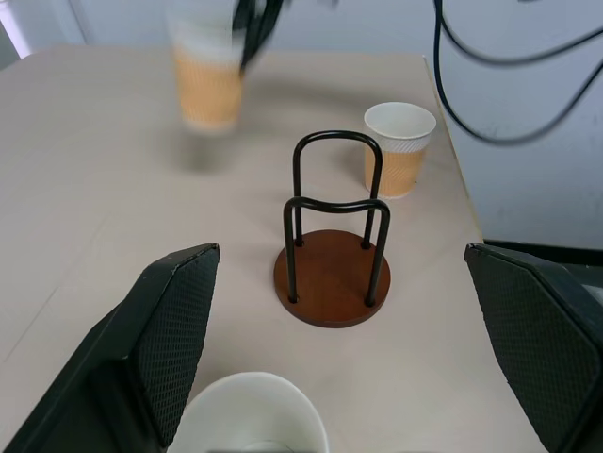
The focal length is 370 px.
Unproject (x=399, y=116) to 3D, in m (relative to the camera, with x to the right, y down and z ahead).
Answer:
(0.104, -0.120, 0.396)

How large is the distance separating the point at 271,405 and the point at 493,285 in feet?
0.497

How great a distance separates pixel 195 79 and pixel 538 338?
324 millimetres

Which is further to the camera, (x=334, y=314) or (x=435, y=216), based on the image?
(x=435, y=216)

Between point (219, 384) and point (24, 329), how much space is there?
0.743 ft

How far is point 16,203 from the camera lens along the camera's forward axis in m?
0.414

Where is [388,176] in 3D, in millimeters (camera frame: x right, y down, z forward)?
(88, -54, 383)

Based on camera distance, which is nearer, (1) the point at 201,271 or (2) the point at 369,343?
(1) the point at 201,271

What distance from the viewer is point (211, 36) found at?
30.3cm

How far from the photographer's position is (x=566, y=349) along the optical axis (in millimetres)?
63

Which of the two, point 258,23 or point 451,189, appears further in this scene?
point 451,189

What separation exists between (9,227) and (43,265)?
0.263ft

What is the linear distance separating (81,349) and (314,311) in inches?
10.04

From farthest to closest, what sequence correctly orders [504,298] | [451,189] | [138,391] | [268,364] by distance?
[451,189] > [268,364] > [504,298] > [138,391]

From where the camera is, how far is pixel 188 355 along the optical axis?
0.079 m

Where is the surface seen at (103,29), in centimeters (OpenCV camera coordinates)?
(-48.3, -48.3, 88.5)

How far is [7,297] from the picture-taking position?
327mm

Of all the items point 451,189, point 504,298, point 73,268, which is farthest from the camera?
point 451,189

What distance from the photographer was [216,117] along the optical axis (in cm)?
35.1

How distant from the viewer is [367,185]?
42.1 centimetres

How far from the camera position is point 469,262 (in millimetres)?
103

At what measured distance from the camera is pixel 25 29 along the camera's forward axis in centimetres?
84.0
